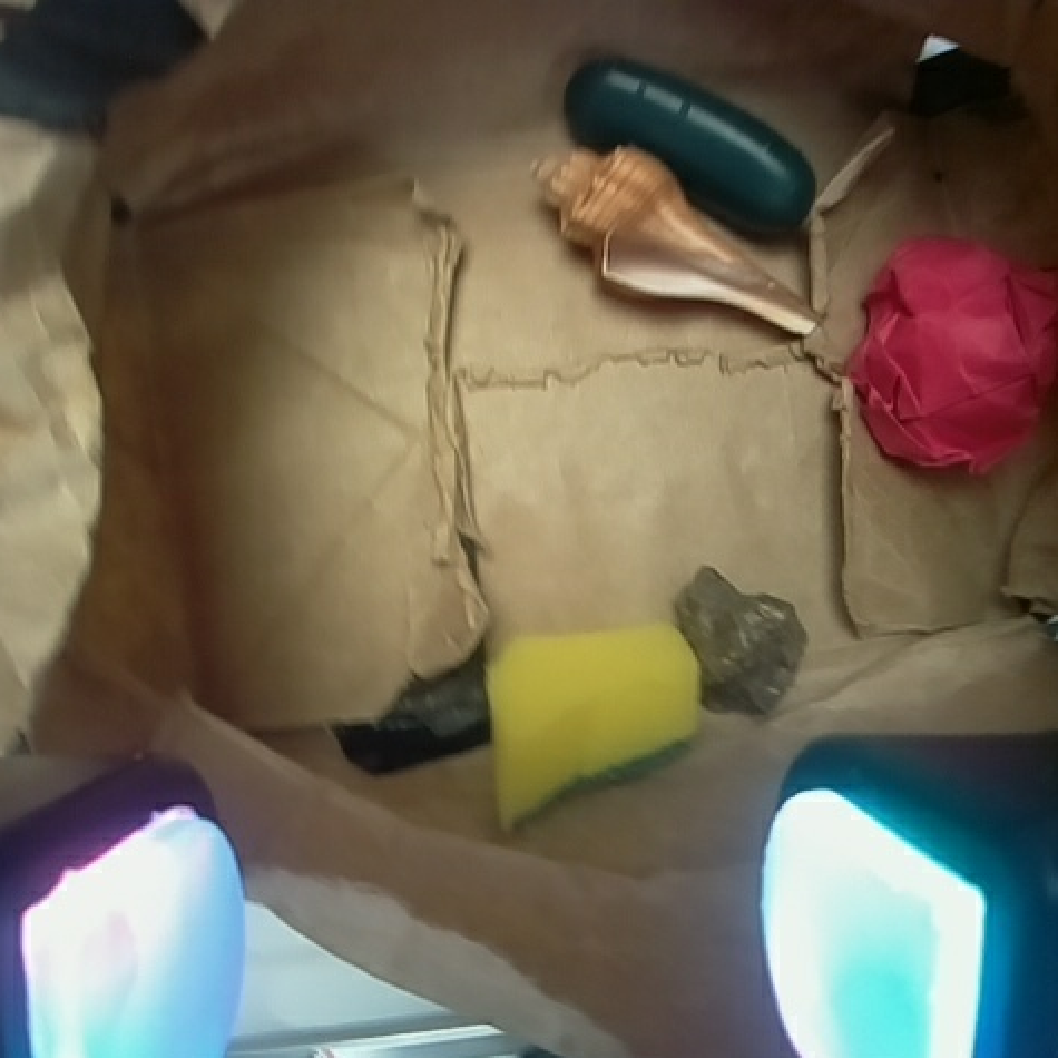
Prompt: In this picture, how far from the camera is the grey rock located at (x=747, y=640)?
Response: 17.9cm.

Prompt: How wide is the grey rock located at (x=747, y=640) where the fingers would close on it?
Response: 3.2cm.

